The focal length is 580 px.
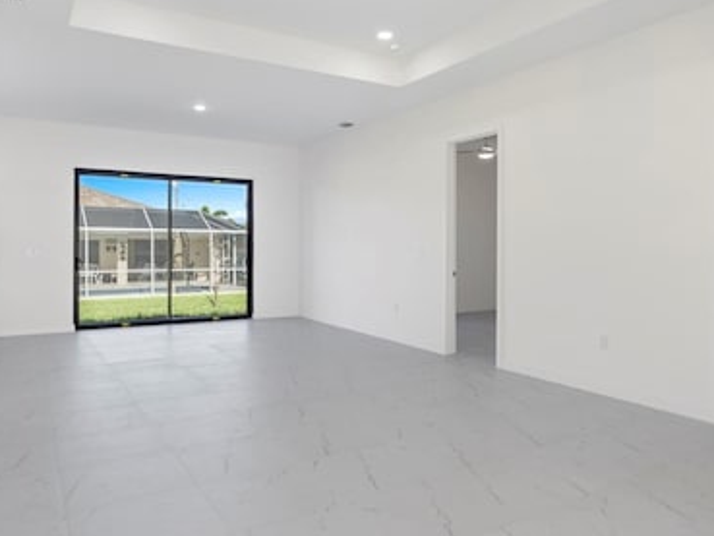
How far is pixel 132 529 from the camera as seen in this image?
258cm

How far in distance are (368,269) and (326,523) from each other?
17.9 ft

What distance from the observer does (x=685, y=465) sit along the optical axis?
10.3 feet

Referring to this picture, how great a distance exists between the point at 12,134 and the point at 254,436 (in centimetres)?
634

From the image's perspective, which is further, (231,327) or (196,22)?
(231,327)

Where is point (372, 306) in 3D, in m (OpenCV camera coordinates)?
(0.23, 0.52, 7.85)

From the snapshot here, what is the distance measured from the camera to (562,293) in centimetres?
497

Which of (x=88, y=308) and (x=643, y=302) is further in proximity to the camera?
(x=88, y=308)

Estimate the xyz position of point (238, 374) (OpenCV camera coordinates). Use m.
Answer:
(-1.09, 0.99, 5.51)

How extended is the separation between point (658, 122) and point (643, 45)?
0.61 metres

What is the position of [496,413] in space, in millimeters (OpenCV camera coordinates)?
(1024, 1053, 4181)

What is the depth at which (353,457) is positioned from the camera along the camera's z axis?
3.35 m

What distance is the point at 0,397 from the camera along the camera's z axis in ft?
15.6

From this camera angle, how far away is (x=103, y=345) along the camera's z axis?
720 centimetres

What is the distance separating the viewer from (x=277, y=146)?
31.7ft

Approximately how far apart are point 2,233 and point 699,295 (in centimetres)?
810

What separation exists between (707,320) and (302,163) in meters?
7.09

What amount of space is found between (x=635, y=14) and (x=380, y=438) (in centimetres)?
343

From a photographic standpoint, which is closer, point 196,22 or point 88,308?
point 196,22

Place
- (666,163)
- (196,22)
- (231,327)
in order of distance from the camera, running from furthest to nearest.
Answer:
1. (231,327)
2. (196,22)
3. (666,163)

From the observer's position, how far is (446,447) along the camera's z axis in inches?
137

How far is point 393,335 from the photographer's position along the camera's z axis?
24.2 feet

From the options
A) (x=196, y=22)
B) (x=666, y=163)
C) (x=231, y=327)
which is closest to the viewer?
(x=666, y=163)
